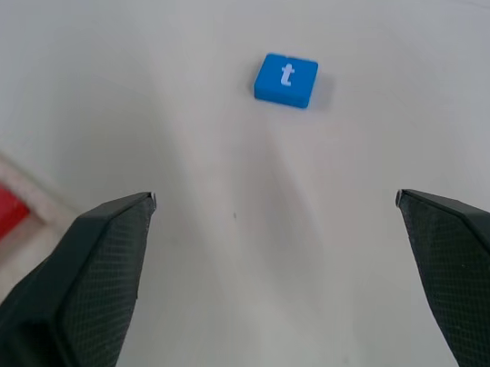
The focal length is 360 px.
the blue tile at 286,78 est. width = 3 centimeters
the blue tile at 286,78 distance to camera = 20 centimeters
